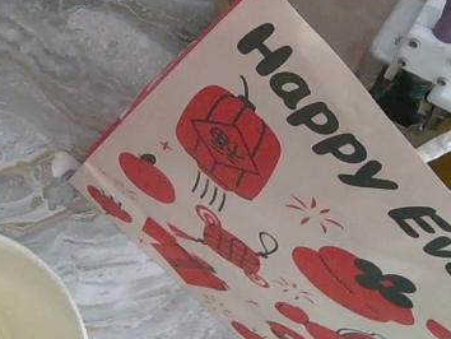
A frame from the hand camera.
- Because of the bag @ (x=310, y=165), which side of the frame is the risky lane, left or right?
- Right.
- Suppose a half-photo thumbnail must exclude the white cup @ (x=18, y=330). Which half, left or right, should it show?
- Right.
